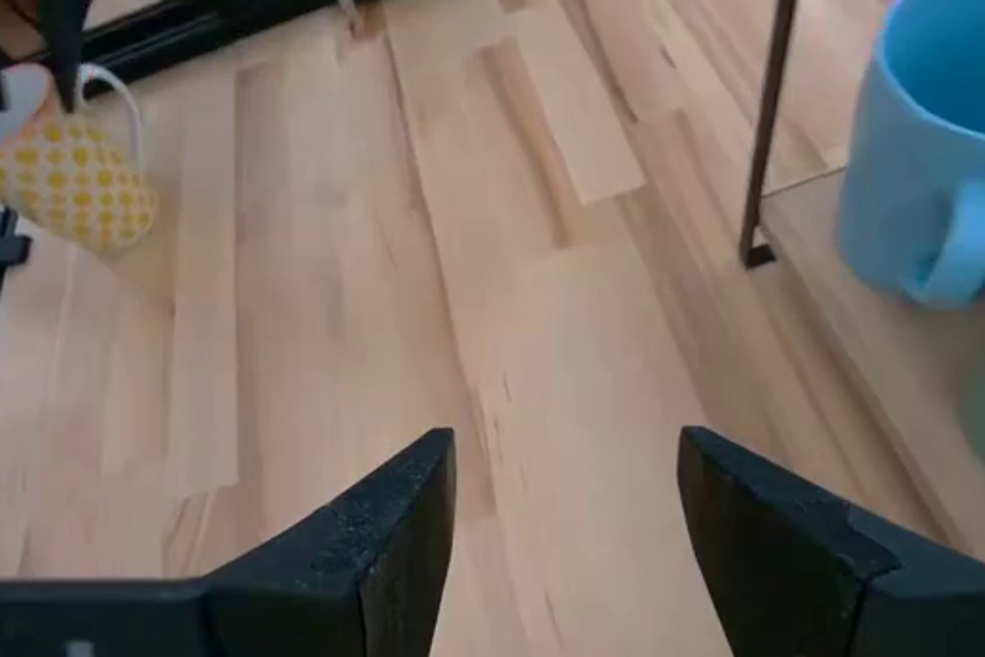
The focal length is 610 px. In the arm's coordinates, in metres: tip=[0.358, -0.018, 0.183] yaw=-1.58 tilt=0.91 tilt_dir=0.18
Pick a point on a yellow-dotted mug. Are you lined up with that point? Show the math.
Yellow-dotted mug: pixel (31, 152)
Spot straight below the gripper: (643, 596)
Error right in the picture ≈ -0.334 m
Error up in the picture ≈ 0.244 m
Picture right, in the arm's axes = (cos(yaw), sin(yaw)) = (cos(-1.58), sin(-1.58)) = (-0.009, -1.000)
Picture up, in the arm's axes = (-sin(yaw), cos(yaw)) = (1.000, -0.009)
Move = error right × picture right + error up × picture up = -0.334 × (-0.009, -1.000) + 0.244 × (1.000, -0.009) = (0.247, 0.332) m
Target = tip + move = (0.358, -0.018) + (0.247, 0.332) = (0.605, 0.314) m
Length of the move = √(0.247² + 0.332²) = 0.414 m
Lined up (within 0.02 m)? 0.414 ≥ 0.02, so no
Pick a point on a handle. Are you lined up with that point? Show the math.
Handle: pixel (951, 275)
Spot straight below the gripper: (643, 596)
Error right in the picture ≈ 0.104 m
Error up in the picture ≈ 0.070 m
Picture right, in the arm's axes = (cos(yaw), sin(yaw)) = (cos(-1.58), sin(-1.58)) = (-0.009, -1.000)
Picture up, in the arm's axes = (-sin(yaw), cos(yaw)) = (1.000, -0.009)
Move = error right × picture right + error up × picture up = 0.104 × (-0.009, -1.000) + 0.070 × (1.000, -0.009) = (0.069, -0.105) m
Target = tip + move = (0.358, -0.018) + (0.069, -0.105) = (0.427, -0.123) m
Length of the move = √(0.069² + (-0.105)²) = 0.126 m
Lined up (within 0.02 m)? 0.126 ≥ 0.02, so no
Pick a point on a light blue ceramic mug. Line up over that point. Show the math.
Light blue ceramic mug: pixel (951, 186)
Spot straight below the gripper: (643, 596)
Error right in the picture ≈ 0.112 m
Error up in the picture ≈ 0.099 m
Picture right, in the arm's axes = (cos(yaw), sin(yaw)) = (cos(-1.58), sin(-1.58)) = (-0.009, -1.000)
Picture up, in the arm's axes = (-sin(yaw), cos(yaw)) = (1.000, -0.009)
Move = error right × picture right + error up × picture up = 0.112 × (-0.009, -1.000) + 0.099 × (1.000, -0.009) = (0.098, -0.113) m
Target = tip + move = (0.358, -0.018) + (0.098, -0.113) = (0.456, -0.131) m
Length of the move = √(0.098² + (-0.113)²) = 0.150 m
Lined up already (within 0.02 m)? 0.150 ≥ 0.02, so no
